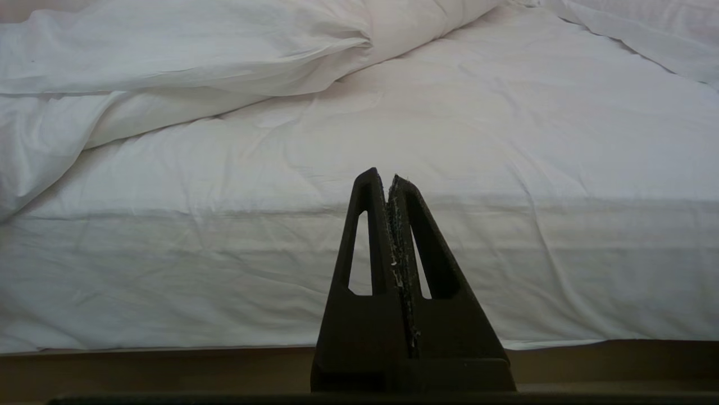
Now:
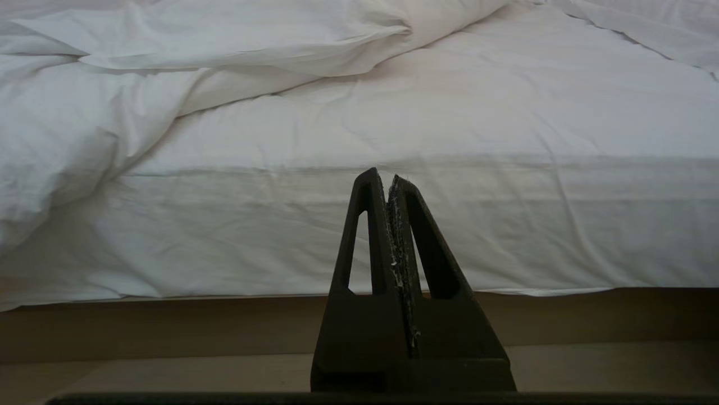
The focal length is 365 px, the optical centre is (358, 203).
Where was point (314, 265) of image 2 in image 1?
[258, 315]
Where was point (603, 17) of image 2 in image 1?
[599, 22]
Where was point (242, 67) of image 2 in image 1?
[168, 89]
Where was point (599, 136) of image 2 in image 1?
[587, 173]
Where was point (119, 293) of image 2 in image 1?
[36, 346]
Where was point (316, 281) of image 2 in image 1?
[263, 332]
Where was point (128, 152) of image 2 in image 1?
[19, 191]
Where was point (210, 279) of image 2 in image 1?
[139, 330]
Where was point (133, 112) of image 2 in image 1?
[26, 146]
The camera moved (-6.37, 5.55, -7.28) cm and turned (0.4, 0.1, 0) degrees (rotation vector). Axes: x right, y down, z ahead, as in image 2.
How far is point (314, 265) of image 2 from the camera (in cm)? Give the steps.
In image 1: (258, 315)
Lens distortion: small
Corrected for the turn = (258, 315) rotated by (-0.4, -0.1, 0) degrees = (257, 318)
Disparity in x = 257 - 314 = -57 px
Pixels from centre = 257 - 358 = -101 px
Depth = (focal length × move right - pixels from centre × move ahead) / disparity = (365 × (-6.37) - (-101) × (-7.28)) / (-57) = (-2325.05 - 735.28) / (-57) = -3060.33 / (-57) = 53.7 cm
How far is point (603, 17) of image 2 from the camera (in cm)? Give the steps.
In image 1: (599, 22)
Lens distortion: small
Corrected for the turn = (599, 22) rotated by (-0.4, -0.1, 0) degrees = (597, 25)
Disparity in y = 25 - 17 = 8 px, too small to triangulate
Depth by eye ≈ 84.6 cm
